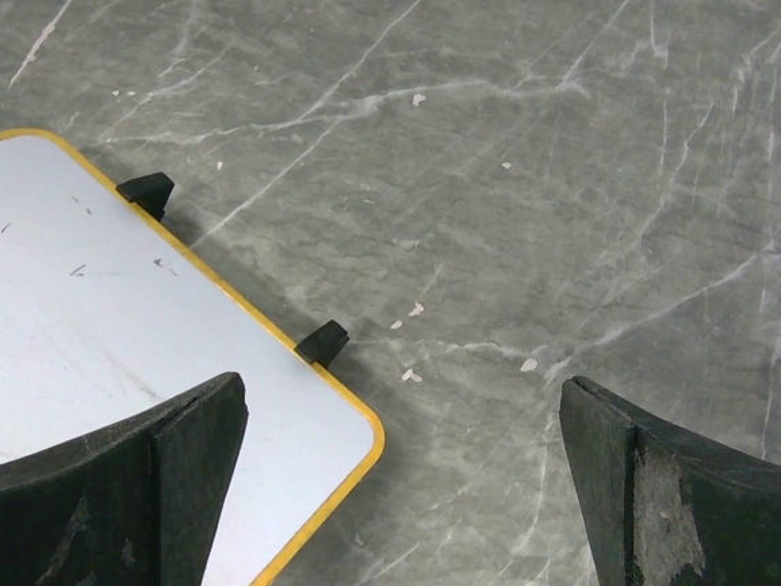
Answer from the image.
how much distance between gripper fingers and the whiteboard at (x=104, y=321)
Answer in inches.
8.0 in

